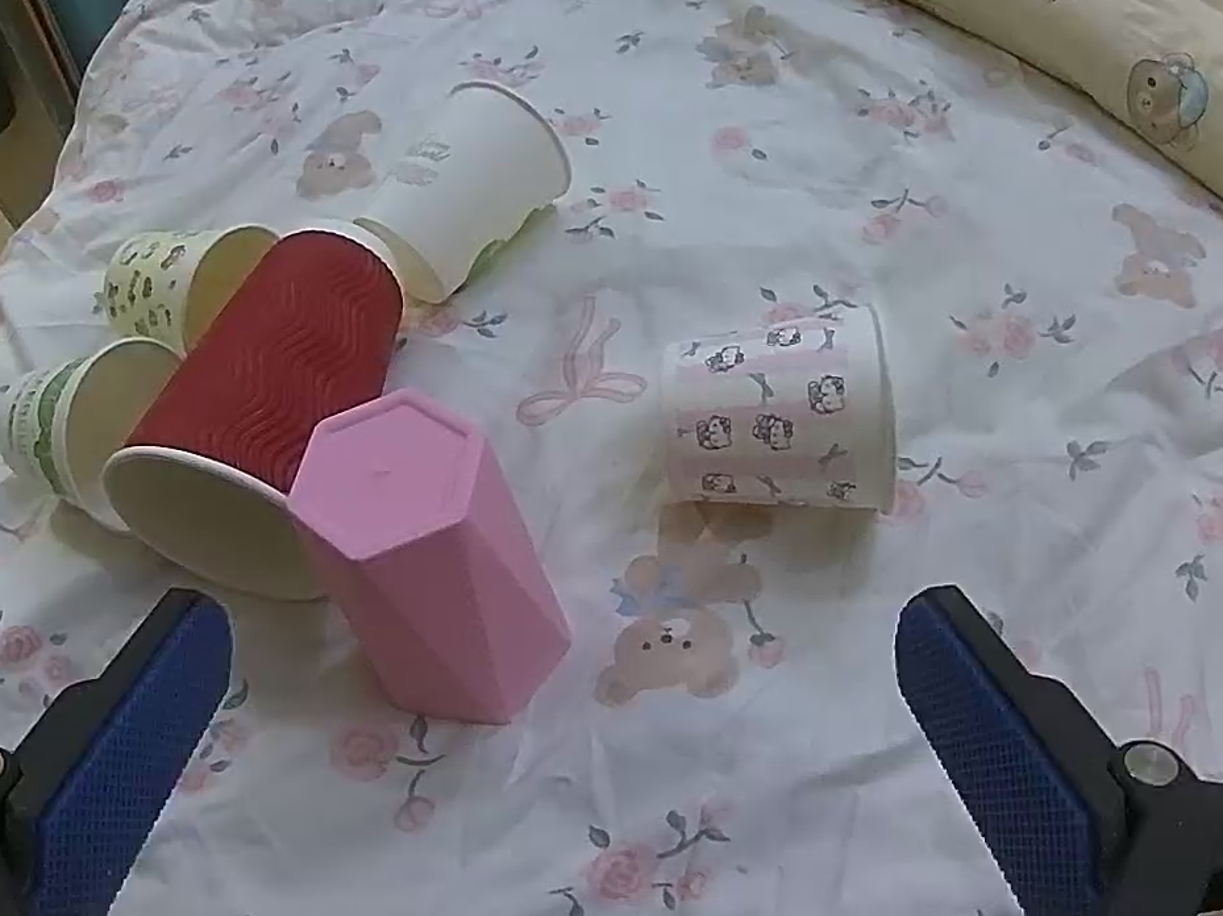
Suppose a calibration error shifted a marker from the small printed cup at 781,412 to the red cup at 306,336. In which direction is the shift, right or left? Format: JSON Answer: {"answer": "left"}
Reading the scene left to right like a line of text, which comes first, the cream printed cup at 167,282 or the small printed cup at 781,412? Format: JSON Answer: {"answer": "the cream printed cup"}
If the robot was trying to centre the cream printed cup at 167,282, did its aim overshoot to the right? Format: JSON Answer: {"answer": "yes"}
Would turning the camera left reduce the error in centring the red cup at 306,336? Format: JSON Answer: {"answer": "yes"}
